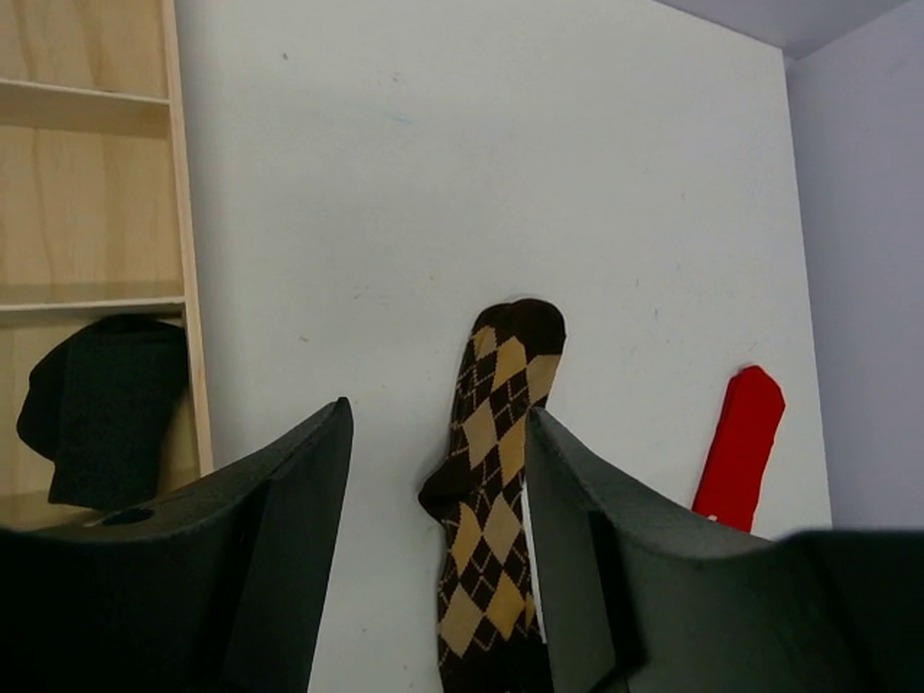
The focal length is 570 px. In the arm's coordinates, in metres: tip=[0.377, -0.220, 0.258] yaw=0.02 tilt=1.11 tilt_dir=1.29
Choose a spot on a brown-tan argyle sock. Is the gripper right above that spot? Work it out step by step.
Brown-tan argyle sock: pixel (485, 605)
Going straight down, the gripper lands at: (256, 424)
Offset right in the image ≈ 0.169 m
Offset up in the image ≈ -0.130 m
Image right, in the arm's axes = (cos(yaw), sin(yaw)) = (cos(0.02), sin(0.02)) = (1.000, 0.020)
Image up, in the arm's axes = (-sin(yaw), cos(yaw)) = (-0.020, 1.000)
Move = offset right × image right + offset up × image up = 0.169 × (1.000, 0.020) + (-0.130) × (-0.020, 1.000) = (0.172, -0.127) m
Goal = tip + move = (0.377, -0.220) + (0.172, -0.127) = (0.549, -0.347) m
Distance to move = √(0.172² + (-0.127)²) = 0.214 m
Lined up (within 0.02 m)? 0.214 ≥ 0.02, so no
